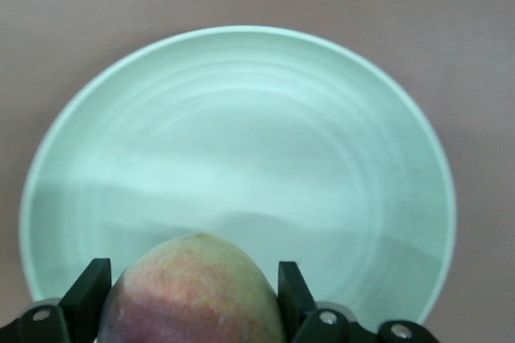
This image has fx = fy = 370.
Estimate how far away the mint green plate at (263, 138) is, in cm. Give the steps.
Actual size: about 21.9 cm
Edge pixels: (37, 153), (452, 189)
Size in pixels = sqrt((452 - 37)^2 + (189 - 153)^2) = 417 px
Depth = focal length * actual size / size in pixels = 370 * 21.9 / 417 = 19.4 cm
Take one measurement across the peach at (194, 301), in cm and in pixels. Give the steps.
Actual size: about 6.2 cm
Edge pixels: (105, 301), (276, 301)
Size in pixels = 276 - 105 = 171 px
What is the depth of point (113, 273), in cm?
21.8
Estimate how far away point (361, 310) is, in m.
0.228
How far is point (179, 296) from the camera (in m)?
0.121
